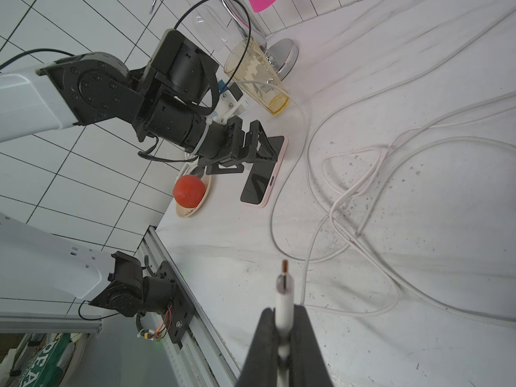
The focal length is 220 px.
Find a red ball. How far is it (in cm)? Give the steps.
Pixel: (190, 188)
Edges: (175, 184), (202, 198)
Apparent size = √((202 - 175)² + (198 - 184)²) = 30 px
Real size ≈ 7.4 cm
Depth = focal length · real size / apparent size = 220 · 7.4 / 30 = 54.3 cm
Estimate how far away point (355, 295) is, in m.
0.27
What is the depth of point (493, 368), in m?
0.18
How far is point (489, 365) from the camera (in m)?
0.19
